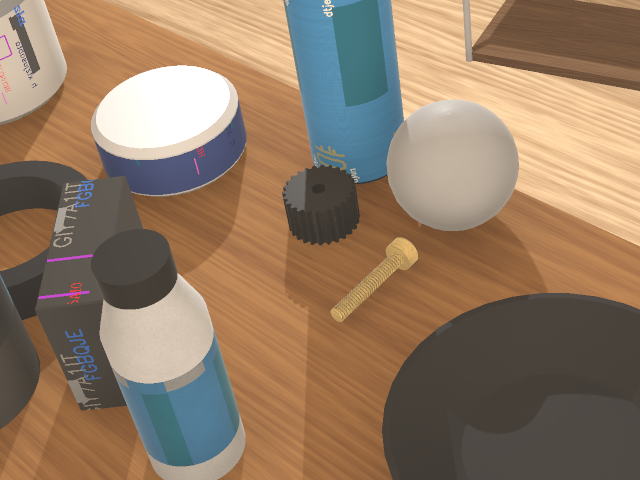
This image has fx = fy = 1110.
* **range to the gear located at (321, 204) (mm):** 564
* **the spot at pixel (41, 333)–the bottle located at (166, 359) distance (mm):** 158
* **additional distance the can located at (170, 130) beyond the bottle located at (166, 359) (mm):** 186
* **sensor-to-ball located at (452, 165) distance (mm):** 523
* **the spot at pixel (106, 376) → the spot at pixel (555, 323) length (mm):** 203
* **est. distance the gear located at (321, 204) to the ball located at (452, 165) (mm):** 76
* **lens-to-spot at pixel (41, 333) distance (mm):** 557
